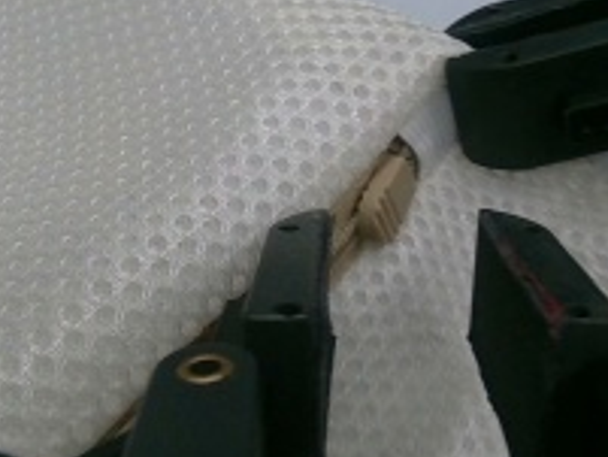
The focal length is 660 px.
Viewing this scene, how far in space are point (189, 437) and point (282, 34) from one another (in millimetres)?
100

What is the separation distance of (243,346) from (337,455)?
6.3 cm

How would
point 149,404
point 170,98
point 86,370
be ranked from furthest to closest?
point 170,98
point 86,370
point 149,404

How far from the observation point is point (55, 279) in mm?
104

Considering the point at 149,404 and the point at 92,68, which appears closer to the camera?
the point at 149,404

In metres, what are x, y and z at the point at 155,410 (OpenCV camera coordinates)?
(-0.014, 0.018, 0.064)

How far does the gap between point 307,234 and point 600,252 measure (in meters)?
0.086

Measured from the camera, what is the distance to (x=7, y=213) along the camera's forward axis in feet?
0.421

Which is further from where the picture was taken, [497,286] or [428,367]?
[428,367]

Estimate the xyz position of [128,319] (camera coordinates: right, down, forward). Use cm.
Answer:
(-2.6, 1.3, 9.8)

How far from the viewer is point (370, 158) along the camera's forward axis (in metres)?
0.139

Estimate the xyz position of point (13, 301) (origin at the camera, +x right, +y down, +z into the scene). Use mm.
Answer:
(-45, 11, 105)

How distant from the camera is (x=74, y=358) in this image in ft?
0.316

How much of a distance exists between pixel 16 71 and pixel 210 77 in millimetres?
56

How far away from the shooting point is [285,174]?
11.0 centimetres

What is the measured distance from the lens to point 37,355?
0.096 meters

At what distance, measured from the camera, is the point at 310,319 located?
7.3 cm

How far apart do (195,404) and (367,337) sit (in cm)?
6.6

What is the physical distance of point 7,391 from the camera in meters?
0.094

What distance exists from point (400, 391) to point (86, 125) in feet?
0.277

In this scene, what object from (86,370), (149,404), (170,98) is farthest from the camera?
(170,98)

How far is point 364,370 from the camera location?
12.7 centimetres

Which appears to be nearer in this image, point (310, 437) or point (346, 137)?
point (310, 437)
